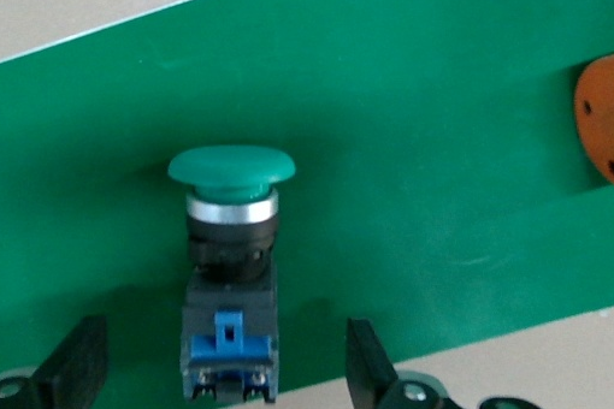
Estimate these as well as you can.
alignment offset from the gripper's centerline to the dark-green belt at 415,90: Right 6.1 centimeters / up 8.5 centimeters
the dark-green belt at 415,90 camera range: 15.0 centimeters
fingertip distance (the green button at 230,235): 4.8 centimeters
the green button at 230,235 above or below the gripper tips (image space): Above
